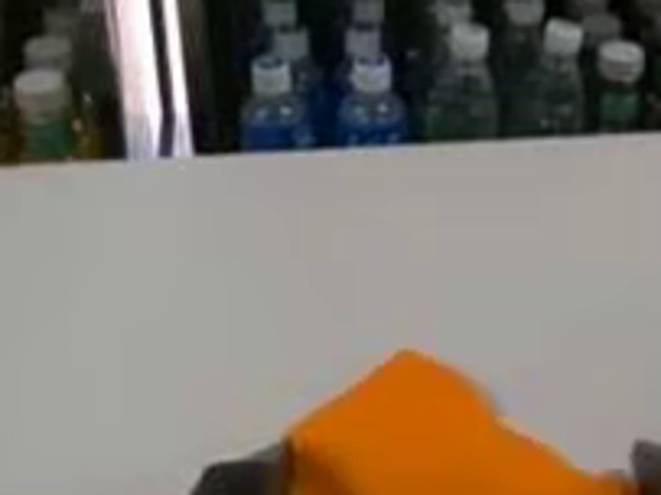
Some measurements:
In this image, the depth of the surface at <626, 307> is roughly 284 mm.
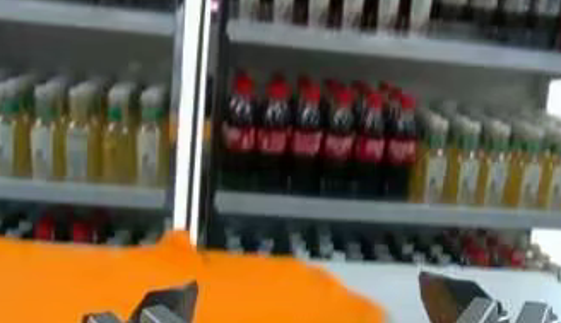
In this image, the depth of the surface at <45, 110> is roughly 753 mm.
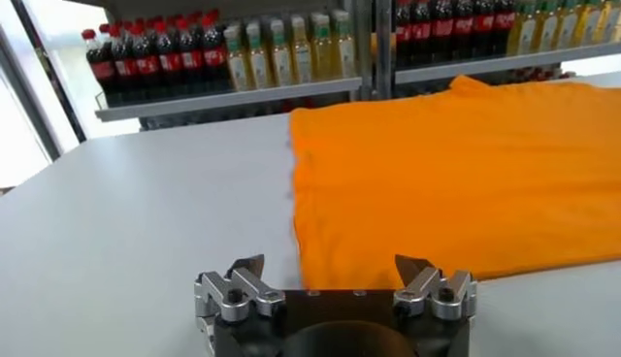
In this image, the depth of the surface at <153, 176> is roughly 421 mm.
